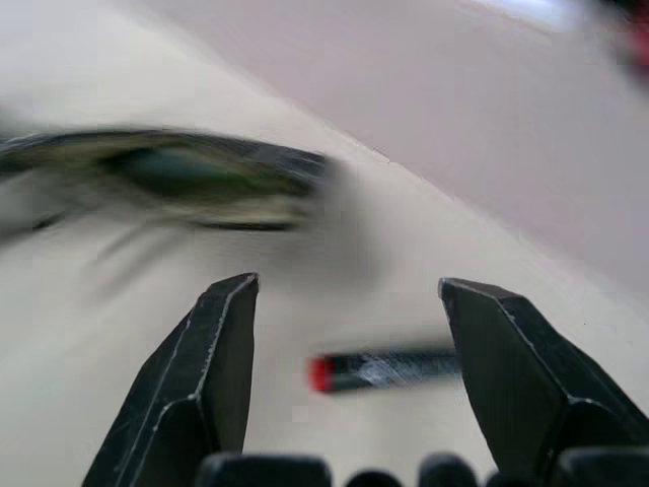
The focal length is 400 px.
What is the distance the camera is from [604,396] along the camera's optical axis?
0.192ft

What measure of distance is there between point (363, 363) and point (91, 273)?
0.154m

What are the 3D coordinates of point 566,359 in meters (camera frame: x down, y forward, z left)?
(0.019, 0.063, -0.039)

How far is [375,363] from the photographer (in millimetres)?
198

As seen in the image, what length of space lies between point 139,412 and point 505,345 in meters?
0.061

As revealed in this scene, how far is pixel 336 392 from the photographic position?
0.188 meters

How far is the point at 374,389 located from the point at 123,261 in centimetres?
15.1

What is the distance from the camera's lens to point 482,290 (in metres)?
0.083

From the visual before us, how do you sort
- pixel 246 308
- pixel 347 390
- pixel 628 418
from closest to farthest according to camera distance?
pixel 628 418, pixel 246 308, pixel 347 390

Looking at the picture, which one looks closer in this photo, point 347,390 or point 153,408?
point 153,408

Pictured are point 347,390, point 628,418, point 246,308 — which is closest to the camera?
point 628,418

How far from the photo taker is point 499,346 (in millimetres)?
73

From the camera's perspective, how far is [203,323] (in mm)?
70

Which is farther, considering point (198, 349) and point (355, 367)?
point (355, 367)

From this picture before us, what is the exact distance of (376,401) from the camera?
188mm

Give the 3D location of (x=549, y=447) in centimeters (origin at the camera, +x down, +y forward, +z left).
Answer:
(3.2, 6.2, -3.6)

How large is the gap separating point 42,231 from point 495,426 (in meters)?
0.250

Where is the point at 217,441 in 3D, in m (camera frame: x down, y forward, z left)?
(0.031, 0.062, 0.016)

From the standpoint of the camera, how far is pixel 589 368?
0.062m

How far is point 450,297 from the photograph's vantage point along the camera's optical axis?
10.0cm

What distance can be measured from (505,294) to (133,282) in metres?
0.193

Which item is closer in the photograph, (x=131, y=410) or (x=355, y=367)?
(x=131, y=410)
